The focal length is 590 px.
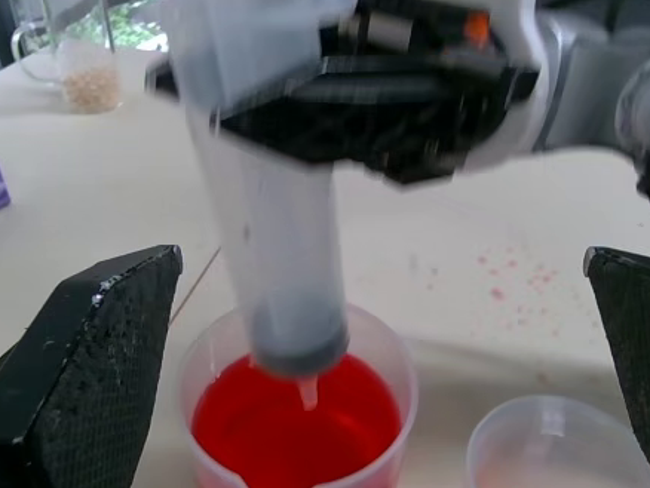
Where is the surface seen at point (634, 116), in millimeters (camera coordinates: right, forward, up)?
(127, 237, 53)

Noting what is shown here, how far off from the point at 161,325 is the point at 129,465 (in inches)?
0.86

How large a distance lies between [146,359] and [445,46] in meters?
0.125

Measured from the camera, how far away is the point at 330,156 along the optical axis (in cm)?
15.1

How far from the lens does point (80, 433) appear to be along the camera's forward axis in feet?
0.216

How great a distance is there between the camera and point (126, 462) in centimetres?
7.8

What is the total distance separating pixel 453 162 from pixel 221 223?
74 mm

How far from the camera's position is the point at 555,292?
41.8cm

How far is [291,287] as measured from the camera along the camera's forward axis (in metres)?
0.190

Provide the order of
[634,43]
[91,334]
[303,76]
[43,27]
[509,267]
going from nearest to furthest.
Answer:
[91,334] < [303,76] < [634,43] < [509,267] < [43,27]

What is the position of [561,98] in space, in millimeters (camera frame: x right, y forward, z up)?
(93, 228, 57)

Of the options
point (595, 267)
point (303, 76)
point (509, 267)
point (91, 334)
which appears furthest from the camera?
point (509, 267)

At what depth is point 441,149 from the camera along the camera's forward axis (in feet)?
0.565

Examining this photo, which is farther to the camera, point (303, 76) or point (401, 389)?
point (401, 389)

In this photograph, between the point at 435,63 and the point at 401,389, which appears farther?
the point at 401,389

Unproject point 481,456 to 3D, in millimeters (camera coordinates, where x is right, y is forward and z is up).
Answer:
(65, 246, -89)

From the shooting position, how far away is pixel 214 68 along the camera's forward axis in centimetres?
13.7

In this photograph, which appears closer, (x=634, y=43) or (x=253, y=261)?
(x=253, y=261)

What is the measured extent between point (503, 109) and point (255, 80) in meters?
0.070

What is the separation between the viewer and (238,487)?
0.637 feet

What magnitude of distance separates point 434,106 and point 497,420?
0.144 meters

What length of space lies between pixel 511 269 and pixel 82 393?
1.334 feet

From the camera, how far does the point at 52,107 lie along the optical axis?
2.010 ft
